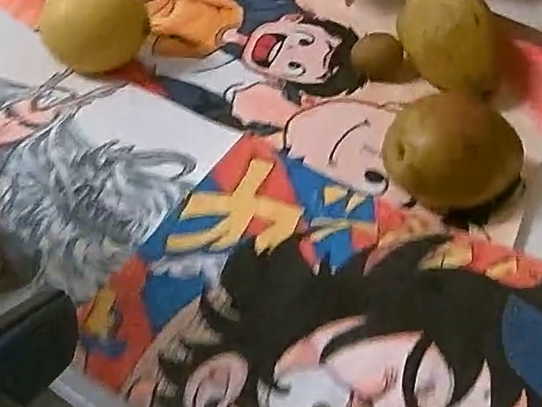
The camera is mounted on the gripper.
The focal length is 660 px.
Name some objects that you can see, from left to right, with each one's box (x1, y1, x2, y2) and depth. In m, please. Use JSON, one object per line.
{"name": "small brown fruit", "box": [350, 32, 417, 83], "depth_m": 0.369}
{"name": "small brown fruit", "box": [382, 92, 523, 213], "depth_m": 0.269}

